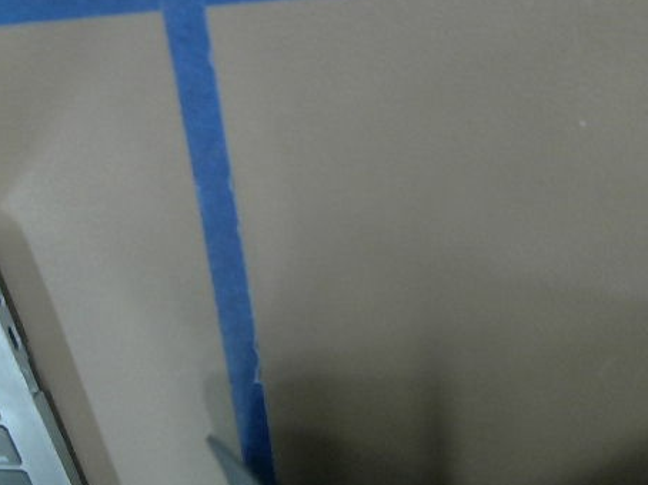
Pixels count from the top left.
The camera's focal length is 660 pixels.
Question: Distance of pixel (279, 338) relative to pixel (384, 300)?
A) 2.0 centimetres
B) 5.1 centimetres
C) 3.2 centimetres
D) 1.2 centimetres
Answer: C

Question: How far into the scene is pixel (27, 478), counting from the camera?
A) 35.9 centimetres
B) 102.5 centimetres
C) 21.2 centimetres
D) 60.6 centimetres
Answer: C

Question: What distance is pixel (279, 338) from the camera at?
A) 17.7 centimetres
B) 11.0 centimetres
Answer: A

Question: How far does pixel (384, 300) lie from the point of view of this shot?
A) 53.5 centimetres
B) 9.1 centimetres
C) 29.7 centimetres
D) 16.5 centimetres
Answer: D

